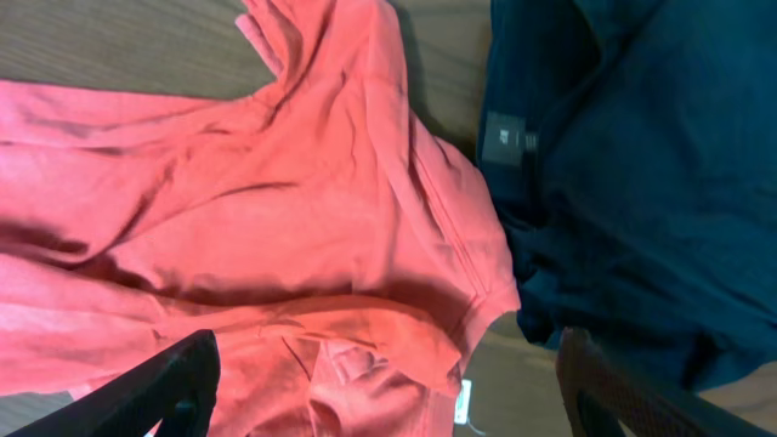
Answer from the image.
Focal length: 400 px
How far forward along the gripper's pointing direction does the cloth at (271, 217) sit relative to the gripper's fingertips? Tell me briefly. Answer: About 21.8cm, forward only.
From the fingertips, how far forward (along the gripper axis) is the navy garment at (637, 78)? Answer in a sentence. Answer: It's 20.0cm.
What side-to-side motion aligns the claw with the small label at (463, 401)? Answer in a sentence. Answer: It's 6.0cm right.
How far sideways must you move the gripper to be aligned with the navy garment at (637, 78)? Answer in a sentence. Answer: That's 16.4cm right.
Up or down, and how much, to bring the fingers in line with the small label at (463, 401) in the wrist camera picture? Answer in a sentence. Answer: Move 18.5cm down.
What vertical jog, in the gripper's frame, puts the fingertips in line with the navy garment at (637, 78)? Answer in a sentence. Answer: It's 4.8cm up.
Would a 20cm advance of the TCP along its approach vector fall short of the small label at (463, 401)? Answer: no
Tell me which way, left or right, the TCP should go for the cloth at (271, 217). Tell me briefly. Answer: Left, no doubt.
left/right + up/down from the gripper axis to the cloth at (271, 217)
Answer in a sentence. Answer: It's 9.3cm left and 6.2cm down in the gripper's frame.
